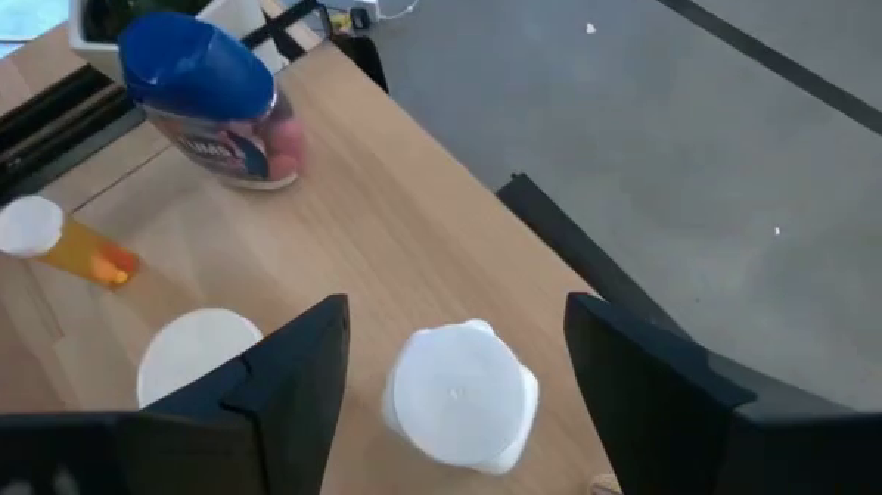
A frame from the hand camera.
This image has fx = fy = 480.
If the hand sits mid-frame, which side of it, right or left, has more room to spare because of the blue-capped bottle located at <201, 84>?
Right.
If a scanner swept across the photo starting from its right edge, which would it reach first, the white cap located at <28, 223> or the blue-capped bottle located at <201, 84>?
The blue-capped bottle.
